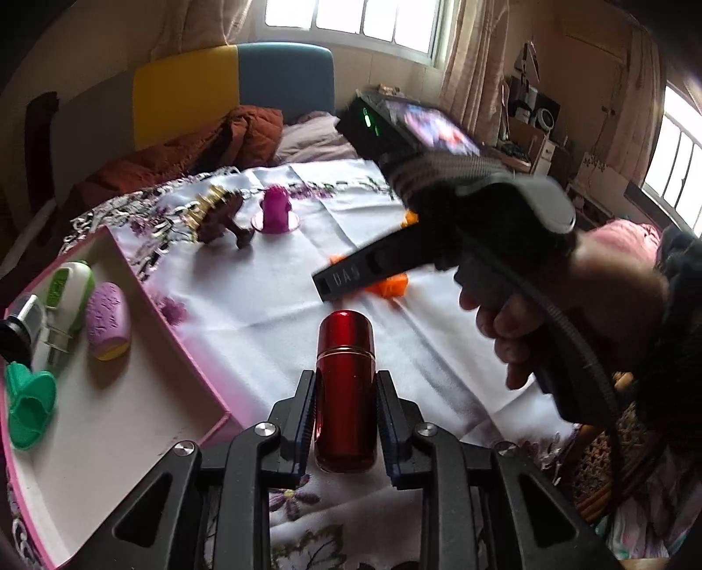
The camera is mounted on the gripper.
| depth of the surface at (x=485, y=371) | 0.18 m |
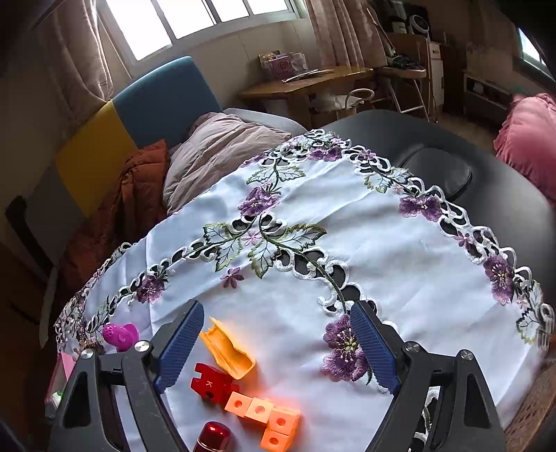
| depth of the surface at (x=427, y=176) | 0.25 m |
